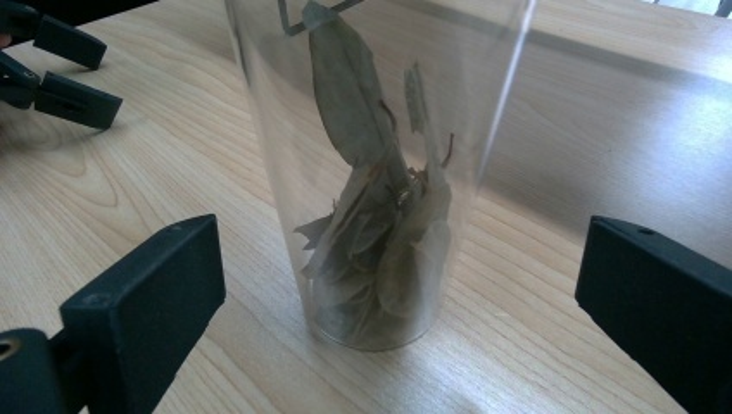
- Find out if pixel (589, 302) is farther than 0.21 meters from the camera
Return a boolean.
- false
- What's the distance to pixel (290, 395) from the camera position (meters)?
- about 0.137 meters
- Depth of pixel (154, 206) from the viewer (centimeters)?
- about 20.1 centimeters
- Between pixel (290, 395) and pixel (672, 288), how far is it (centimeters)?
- about 12.1 centimeters
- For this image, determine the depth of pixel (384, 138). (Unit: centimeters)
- about 8.5 centimeters
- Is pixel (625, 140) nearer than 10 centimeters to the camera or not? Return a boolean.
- false
